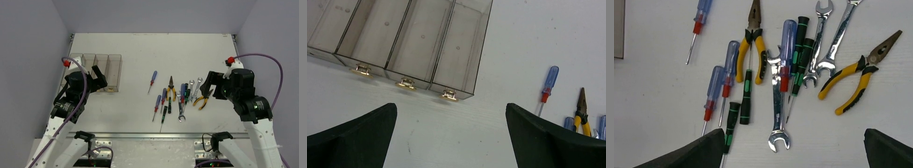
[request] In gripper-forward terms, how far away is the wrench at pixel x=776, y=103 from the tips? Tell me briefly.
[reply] Approximately 0.180 m.
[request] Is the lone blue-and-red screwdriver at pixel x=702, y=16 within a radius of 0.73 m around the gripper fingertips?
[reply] Yes.
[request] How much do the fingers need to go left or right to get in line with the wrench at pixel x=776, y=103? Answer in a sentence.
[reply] That's 0.030 m to the left.
